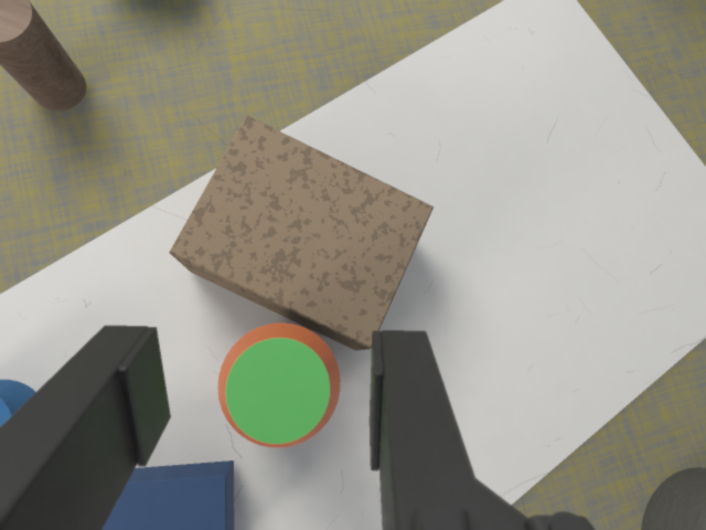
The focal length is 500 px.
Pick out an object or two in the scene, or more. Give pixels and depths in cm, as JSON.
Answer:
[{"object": "cylinder", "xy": [38, 57], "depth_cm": 22.5}, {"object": "block", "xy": [177, 498], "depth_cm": 20.9}, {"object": "box", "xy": [302, 234], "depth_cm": 21.6}, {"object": "bottle", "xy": [279, 385], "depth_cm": 14.7}]

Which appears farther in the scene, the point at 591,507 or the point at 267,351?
the point at 591,507

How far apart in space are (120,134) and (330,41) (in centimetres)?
12.8

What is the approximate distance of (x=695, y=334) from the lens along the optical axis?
286 mm

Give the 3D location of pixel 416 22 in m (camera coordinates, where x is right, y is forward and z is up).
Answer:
(0.038, 0.301, 0.145)

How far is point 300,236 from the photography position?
0.216 metres

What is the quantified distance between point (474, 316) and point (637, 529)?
0.138m

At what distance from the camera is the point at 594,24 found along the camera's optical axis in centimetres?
31.6

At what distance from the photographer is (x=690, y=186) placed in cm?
30.4

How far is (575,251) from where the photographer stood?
11.27 inches

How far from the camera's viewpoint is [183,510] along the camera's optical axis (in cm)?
20.9

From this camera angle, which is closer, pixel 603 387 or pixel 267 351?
pixel 267 351

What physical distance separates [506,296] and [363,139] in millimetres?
117

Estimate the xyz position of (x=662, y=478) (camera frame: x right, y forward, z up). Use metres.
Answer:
(0.166, 0.270, -0.114)

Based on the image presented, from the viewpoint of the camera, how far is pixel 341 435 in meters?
0.252

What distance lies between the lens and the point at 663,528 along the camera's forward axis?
250mm

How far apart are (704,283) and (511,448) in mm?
152
